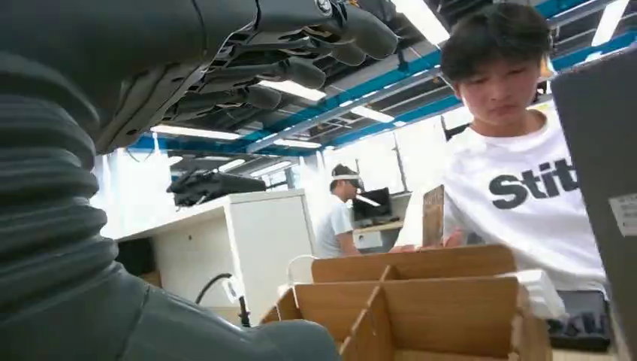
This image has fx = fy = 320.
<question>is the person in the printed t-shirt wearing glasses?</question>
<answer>no, they aren't</answer>
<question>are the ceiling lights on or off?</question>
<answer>they're on</answer>
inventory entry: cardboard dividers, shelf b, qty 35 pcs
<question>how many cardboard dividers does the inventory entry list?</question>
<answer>35 pcs</answer>
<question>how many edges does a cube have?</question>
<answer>12 edges</answer>
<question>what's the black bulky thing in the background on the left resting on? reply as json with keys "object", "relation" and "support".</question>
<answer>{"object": "black bulky thing", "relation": "on", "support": "white cabinet"}</answer>
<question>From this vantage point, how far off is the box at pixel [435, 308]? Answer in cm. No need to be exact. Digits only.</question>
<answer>23</answer>
